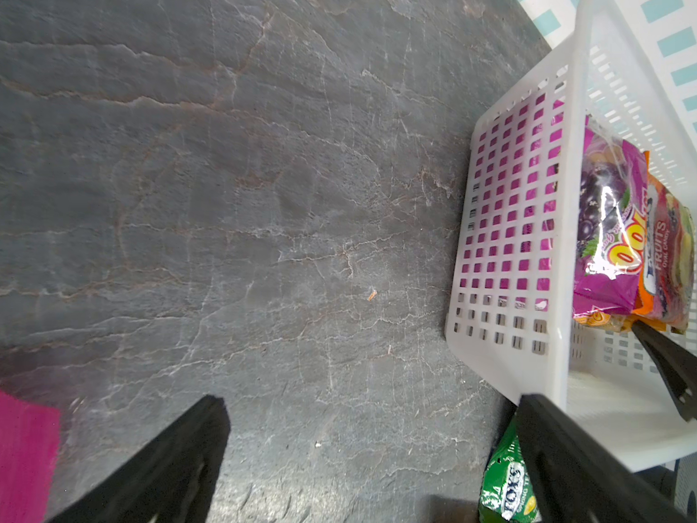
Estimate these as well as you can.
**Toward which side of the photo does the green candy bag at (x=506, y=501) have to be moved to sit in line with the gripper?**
Left

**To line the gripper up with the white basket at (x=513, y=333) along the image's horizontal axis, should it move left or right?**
Right

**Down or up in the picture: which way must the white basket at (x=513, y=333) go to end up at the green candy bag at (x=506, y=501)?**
Down

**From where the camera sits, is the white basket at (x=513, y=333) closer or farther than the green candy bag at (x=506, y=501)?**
Closer

